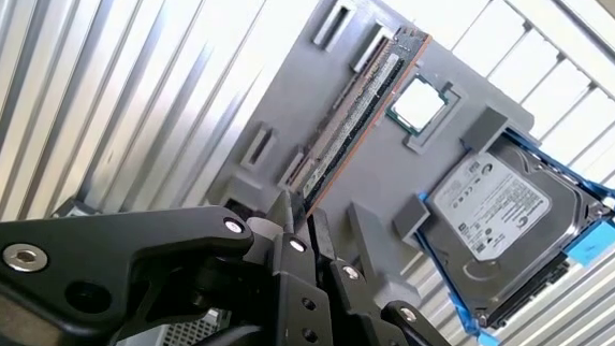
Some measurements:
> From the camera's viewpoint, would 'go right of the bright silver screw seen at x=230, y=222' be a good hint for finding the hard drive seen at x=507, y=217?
yes
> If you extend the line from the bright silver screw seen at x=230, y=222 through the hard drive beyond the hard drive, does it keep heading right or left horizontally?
right
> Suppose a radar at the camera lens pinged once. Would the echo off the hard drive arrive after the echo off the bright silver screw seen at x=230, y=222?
yes
